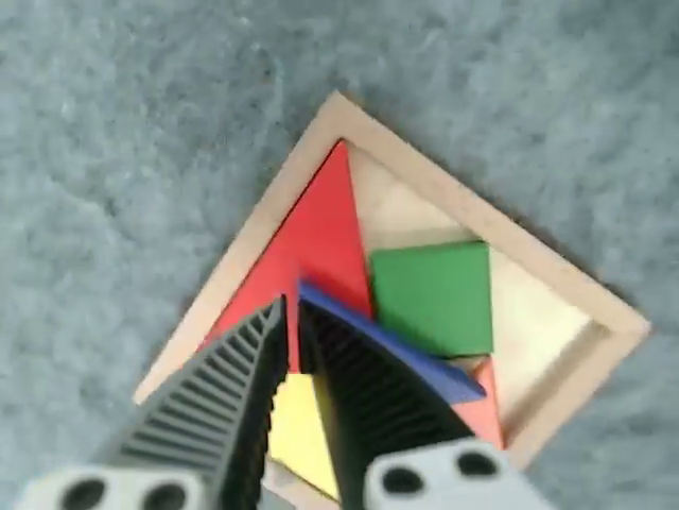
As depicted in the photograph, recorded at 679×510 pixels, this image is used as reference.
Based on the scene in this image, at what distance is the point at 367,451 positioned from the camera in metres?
0.081

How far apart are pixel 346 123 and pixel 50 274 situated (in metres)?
0.115

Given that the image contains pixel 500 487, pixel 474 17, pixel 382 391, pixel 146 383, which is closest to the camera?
pixel 500 487

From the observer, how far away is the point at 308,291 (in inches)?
5.81

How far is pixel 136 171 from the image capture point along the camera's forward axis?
0.156 meters

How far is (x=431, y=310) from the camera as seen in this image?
0.491ft

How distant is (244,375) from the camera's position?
0.097 metres

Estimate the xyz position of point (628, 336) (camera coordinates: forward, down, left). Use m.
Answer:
(0.147, 0.024, -0.089)

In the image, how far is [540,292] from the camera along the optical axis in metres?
0.153

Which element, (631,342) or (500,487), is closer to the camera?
(500,487)

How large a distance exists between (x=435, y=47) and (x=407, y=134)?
2.6 cm

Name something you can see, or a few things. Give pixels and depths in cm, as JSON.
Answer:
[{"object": "carpet", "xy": [127, 128], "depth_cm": 15.3}]

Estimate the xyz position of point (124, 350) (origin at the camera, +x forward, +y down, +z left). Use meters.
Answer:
(0.171, 0.033, 0.076)

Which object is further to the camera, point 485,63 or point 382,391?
point 485,63

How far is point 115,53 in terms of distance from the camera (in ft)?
0.487

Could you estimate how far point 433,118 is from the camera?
146 millimetres

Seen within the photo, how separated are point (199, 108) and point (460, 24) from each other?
0.270 ft

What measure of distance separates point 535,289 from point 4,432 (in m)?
0.201
